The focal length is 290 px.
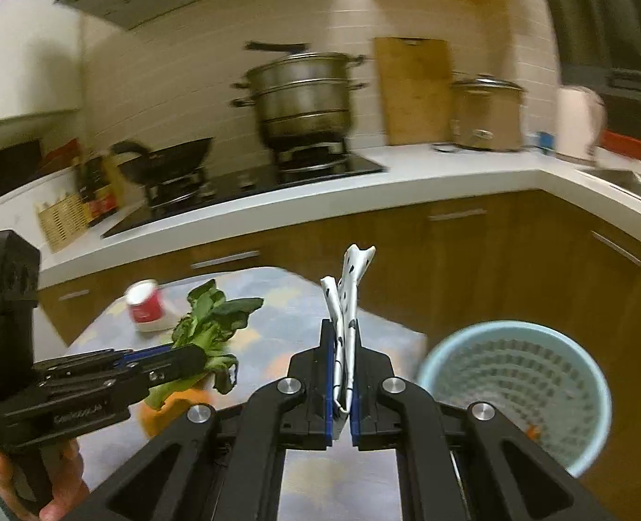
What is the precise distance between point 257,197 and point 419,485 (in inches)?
22.14

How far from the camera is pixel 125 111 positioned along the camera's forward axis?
853mm

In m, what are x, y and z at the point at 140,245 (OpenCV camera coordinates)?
(-0.376, -0.031, 0.513)

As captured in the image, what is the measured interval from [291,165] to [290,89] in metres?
0.218

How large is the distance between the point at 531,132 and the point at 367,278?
0.963 meters

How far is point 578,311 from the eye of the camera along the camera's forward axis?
1.503 feet

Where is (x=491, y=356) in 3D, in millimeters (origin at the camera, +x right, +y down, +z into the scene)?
(265, 152, 375)

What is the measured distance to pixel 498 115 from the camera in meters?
0.654

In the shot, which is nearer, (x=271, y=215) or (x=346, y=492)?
(x=346, y=492)

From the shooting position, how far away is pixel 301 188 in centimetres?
56.4

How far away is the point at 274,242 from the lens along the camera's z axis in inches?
21.84

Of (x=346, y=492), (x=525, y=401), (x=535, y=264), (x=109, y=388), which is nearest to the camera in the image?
(x=109, y=388)

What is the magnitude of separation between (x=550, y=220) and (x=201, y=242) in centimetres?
79.0

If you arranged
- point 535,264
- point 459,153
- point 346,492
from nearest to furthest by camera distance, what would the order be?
point 346,492, point 535,264, point 459,153

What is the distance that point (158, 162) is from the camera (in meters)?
0.609

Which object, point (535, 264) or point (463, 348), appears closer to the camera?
point (463, 348)

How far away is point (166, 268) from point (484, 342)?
0.611 m

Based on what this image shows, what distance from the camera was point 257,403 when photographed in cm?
7.1

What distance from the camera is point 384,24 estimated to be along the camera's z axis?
0.804 metres

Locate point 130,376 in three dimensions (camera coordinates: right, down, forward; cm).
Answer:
(-9.4, 5.6, 11.1)

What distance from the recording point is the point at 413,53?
84.6 cm

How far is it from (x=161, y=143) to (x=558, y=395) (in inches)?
53.64

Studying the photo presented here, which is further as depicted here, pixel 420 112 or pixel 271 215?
pixel 420 112
